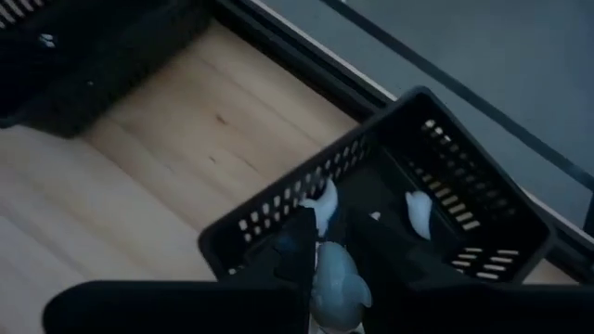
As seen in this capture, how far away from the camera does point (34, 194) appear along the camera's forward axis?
0.572 feet

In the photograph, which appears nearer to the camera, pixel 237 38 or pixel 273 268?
pixel 273 268

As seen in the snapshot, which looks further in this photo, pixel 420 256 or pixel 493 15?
pixel 493 15

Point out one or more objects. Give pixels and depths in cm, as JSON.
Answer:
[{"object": "small white trinket", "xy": [419, 215], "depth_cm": 19.8}]

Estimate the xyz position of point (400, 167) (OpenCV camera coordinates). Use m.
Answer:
(0.073, -0.001, 0.218)

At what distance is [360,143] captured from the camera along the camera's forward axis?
0.180m

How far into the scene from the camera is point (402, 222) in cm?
20.5

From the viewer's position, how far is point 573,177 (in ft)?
3.015

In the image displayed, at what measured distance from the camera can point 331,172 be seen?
0.185 metres

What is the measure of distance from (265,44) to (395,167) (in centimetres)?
13.4

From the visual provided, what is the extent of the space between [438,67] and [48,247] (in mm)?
1072

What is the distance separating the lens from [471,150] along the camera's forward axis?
0.584 feet

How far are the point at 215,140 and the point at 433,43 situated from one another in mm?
1037

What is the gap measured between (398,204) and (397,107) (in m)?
0.071

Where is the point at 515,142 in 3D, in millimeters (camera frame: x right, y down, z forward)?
(663, -81, 920)

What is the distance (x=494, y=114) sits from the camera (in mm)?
946

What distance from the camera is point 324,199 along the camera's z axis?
18.5cm
